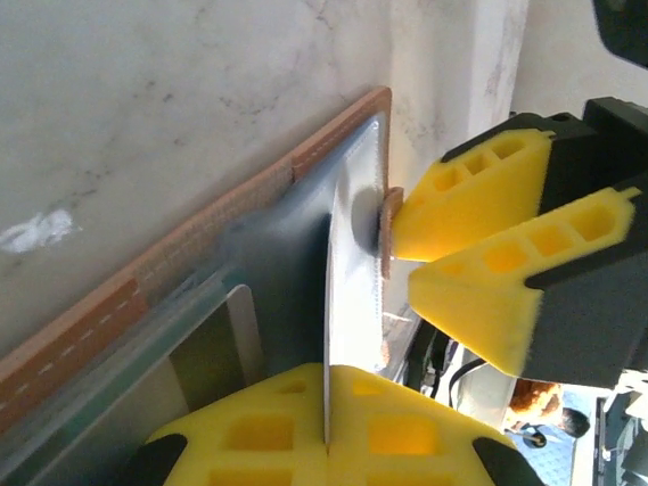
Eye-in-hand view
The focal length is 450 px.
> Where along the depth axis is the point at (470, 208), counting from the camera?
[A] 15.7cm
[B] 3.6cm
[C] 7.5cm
A
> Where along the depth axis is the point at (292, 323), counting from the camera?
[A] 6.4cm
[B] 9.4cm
B
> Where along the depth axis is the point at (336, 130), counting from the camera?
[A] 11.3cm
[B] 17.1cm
A
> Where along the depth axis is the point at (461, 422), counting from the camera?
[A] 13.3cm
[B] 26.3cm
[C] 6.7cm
C
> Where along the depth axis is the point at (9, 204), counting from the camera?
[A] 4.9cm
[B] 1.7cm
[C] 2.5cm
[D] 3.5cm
A
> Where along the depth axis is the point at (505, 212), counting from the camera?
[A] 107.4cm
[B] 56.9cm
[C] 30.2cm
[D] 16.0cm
D
